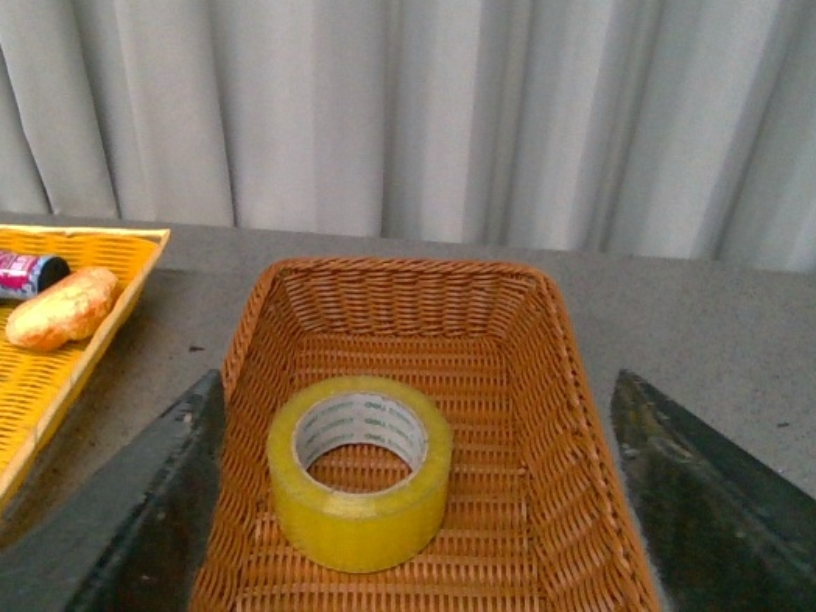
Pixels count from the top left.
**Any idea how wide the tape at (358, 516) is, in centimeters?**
About 10.2 cm.

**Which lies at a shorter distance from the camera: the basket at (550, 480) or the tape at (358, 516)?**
Going with the tape.

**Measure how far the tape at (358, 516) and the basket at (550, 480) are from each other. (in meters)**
~0.129 m

